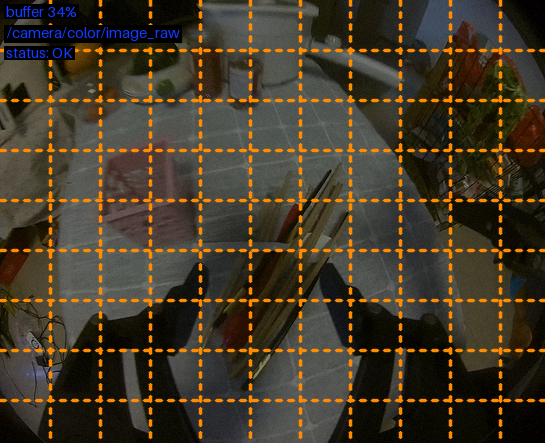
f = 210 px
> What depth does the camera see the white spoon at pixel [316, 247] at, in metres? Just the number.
0.234
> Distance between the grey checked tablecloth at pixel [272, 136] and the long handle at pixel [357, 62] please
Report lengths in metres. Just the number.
0.243
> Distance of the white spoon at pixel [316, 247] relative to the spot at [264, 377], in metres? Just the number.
0.160
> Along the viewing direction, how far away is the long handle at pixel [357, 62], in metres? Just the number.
0.298
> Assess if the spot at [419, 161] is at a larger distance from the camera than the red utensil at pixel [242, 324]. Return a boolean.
True
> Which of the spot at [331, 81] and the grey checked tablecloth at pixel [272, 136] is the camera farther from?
spot at [331, 81]
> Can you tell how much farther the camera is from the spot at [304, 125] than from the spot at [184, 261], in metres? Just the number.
0.105
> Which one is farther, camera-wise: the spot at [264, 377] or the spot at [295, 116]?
spot at [295, 116]
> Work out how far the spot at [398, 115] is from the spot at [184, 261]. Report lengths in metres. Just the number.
1.272
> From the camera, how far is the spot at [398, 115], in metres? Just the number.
0.917
